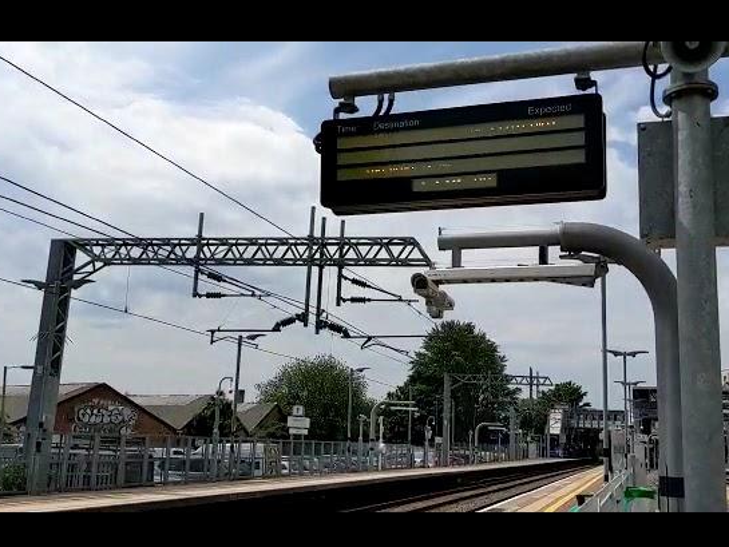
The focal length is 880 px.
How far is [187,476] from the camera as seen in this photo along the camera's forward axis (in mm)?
27904

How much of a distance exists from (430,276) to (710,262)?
3062 mm

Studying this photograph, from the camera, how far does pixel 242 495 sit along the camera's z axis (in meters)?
21.6

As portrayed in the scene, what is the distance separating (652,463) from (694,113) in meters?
52.7

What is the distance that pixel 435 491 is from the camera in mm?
32241

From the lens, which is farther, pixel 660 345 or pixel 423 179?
pixel 423 179

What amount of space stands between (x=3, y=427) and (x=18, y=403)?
53.0 m

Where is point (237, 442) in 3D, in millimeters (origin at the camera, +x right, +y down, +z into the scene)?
(-4626, 6136, 32026)

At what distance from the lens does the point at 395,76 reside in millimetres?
4585

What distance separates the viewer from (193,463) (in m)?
28.9

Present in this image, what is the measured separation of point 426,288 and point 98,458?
1875cm

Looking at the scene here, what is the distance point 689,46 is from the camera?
3112 millimetres

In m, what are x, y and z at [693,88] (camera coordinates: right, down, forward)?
(1.22, -0.69, 3.27)

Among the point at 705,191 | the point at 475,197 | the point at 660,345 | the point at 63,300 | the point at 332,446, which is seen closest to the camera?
the point at 705,191

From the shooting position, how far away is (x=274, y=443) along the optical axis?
33864 mm

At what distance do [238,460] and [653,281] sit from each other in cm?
2833

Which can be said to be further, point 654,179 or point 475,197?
point 475,197

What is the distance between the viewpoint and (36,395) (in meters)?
23.6

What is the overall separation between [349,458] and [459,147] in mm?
37590

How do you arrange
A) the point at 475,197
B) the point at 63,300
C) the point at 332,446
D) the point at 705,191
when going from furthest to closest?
the point at 332,446 → the point at 63,300 → the point at 475,197 → the point at 705,191

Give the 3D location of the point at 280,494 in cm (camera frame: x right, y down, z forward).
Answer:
(-222, 582, 2319)

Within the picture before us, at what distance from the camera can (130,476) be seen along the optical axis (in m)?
25.0
